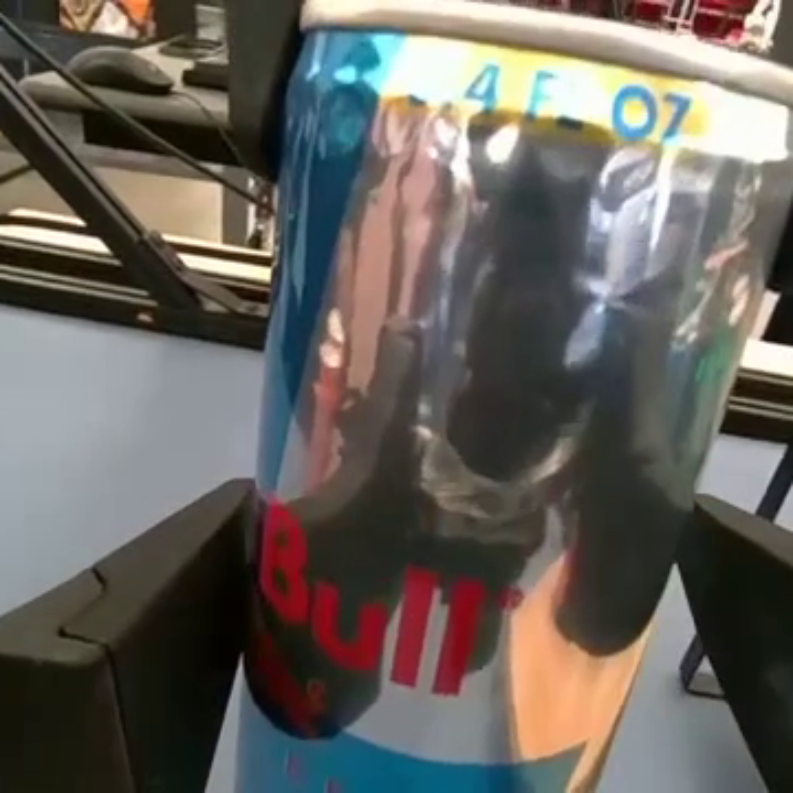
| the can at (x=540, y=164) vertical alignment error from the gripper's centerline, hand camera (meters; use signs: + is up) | 0.05 |
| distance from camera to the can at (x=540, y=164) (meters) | 0.06 |
